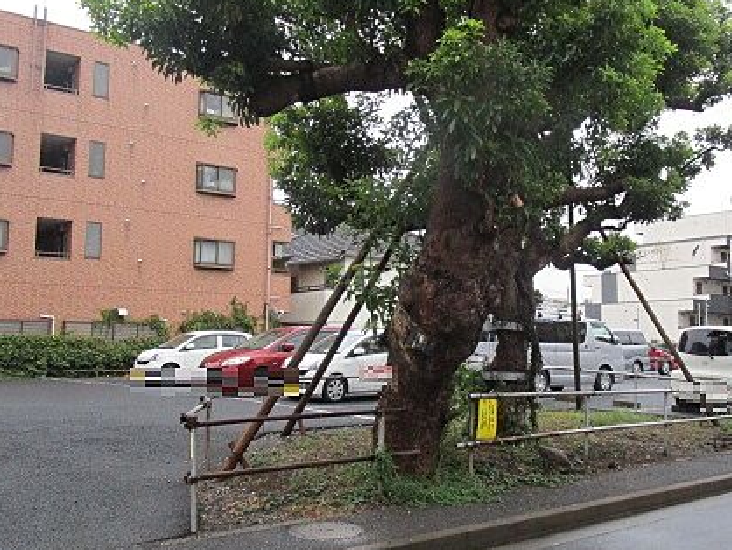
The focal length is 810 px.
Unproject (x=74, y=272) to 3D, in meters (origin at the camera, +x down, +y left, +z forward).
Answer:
(-0.10, 10.13, 28.75)

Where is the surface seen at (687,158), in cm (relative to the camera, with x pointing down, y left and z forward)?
(-184, -507, 1244)

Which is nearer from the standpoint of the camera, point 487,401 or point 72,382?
point 487,401

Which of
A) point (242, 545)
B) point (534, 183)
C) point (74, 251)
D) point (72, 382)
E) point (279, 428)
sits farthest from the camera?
point (74, 251)

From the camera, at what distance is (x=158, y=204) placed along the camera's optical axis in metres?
30.8

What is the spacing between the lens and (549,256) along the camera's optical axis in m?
12.0

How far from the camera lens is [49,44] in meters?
28.6

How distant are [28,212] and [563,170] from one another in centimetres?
2272

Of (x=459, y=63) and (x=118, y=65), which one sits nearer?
(x=459, y=63)

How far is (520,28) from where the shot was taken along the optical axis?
25.0 feet

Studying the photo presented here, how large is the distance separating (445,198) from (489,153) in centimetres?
86

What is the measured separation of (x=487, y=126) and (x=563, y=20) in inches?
66.0

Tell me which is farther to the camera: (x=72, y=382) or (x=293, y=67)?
(x=72, y=382)

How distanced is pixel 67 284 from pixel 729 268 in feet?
179

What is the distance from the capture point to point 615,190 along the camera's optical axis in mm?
12272

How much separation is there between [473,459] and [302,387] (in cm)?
244

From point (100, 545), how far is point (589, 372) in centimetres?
1446

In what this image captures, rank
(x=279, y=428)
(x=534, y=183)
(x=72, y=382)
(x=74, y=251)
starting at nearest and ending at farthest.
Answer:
(x=534, y=183) < (x=279, y=428) < (x=72, y=382) < (x=74, y=251)

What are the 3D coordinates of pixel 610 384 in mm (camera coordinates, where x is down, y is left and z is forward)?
(2830, -6312, 20587)

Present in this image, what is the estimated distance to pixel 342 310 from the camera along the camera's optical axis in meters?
31.2

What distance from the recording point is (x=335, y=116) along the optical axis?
9.70 m

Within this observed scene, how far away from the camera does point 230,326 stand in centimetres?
3072

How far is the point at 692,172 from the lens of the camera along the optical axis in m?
13.2
